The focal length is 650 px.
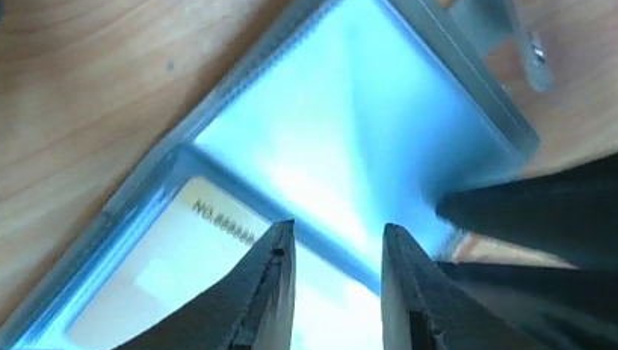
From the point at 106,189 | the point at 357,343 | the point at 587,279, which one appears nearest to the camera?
the point at 587,279

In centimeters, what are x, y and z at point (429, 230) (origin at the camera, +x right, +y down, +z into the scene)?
(3.9, 1.8, 20.9)

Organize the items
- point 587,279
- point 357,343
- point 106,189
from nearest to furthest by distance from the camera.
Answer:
point 587,279 < point 106,189 < point 357,343

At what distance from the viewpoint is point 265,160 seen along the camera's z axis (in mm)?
178

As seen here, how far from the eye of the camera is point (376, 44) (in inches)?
6.80

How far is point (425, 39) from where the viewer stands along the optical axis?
0.598 feet

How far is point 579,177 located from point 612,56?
0.239ft

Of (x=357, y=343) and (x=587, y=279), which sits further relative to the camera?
(x=357, y=343)

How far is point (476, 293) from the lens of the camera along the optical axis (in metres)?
0.178

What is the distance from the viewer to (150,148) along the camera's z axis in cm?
17.3

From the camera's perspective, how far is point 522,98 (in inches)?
8.43

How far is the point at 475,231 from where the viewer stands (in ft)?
0.679

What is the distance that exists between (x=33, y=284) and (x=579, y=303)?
137 millimetres

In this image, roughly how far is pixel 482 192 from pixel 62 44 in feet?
0.403

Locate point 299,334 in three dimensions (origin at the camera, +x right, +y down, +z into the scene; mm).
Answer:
(-2, 48, 198)

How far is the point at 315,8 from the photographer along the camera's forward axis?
168 mm

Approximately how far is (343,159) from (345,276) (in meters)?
0.038

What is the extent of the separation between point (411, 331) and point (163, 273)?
0.100 meters

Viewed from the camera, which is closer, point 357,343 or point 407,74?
point 407,74

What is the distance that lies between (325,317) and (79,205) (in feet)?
0.259

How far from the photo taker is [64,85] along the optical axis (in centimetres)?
15.9

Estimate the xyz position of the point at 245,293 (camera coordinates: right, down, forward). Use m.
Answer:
(-0.009, 0.018, 0.100)
